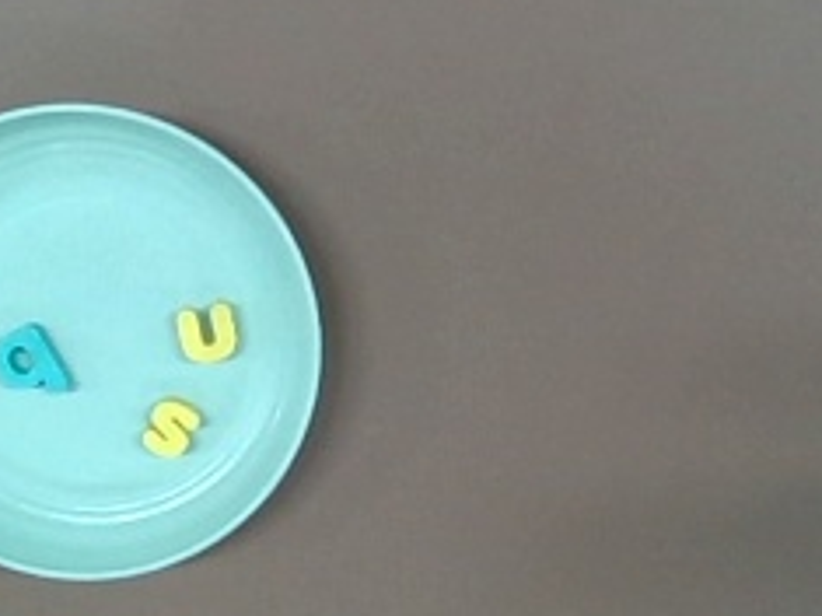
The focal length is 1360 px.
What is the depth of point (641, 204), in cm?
56.6
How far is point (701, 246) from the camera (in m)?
0.568
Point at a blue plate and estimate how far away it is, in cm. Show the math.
Location: (85, 225)
Edges: (78, 106), (78, 579)
Span in pixels = 579 - 106 = 473 px
Real span ≈ 19.7 cm
Depth = focal length × real span / span in pixels = 1360 × 19.7 / 473 = 56.6 cm
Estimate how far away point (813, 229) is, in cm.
56.6
